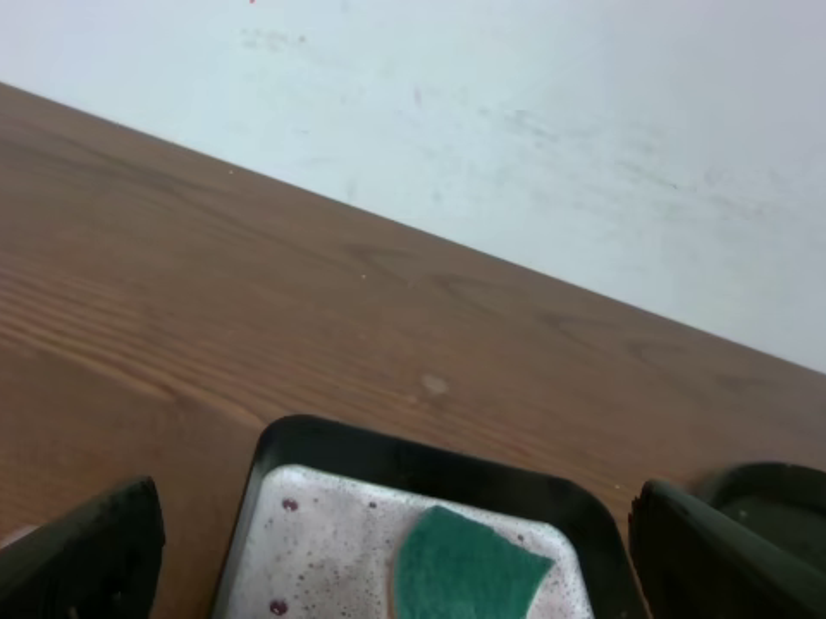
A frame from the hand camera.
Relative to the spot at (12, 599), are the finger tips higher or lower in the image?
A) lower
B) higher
B
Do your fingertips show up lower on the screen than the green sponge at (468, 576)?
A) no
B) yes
A
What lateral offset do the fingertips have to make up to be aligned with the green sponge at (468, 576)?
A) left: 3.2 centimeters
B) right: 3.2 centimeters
B
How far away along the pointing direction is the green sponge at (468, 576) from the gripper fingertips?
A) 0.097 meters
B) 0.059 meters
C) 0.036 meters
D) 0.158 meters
A
